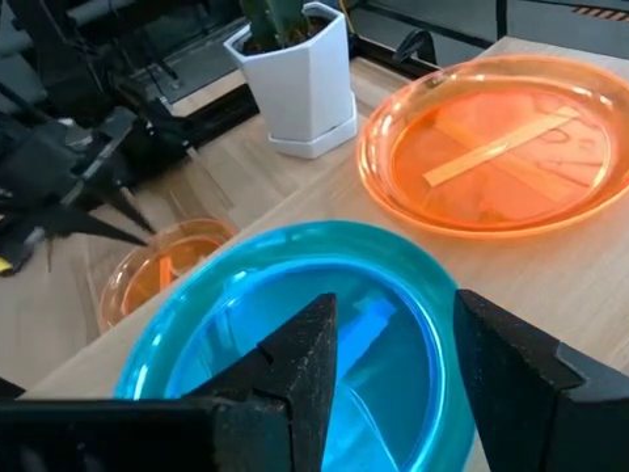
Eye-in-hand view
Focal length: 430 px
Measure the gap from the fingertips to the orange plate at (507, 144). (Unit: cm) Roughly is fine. Approx. 17 cm.
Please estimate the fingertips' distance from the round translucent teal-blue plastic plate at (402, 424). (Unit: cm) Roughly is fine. Approx. 6 cm.
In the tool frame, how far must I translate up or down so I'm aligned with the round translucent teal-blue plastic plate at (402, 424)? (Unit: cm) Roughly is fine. Down: 6 cm.
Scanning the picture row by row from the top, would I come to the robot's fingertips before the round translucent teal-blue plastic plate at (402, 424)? Yes.
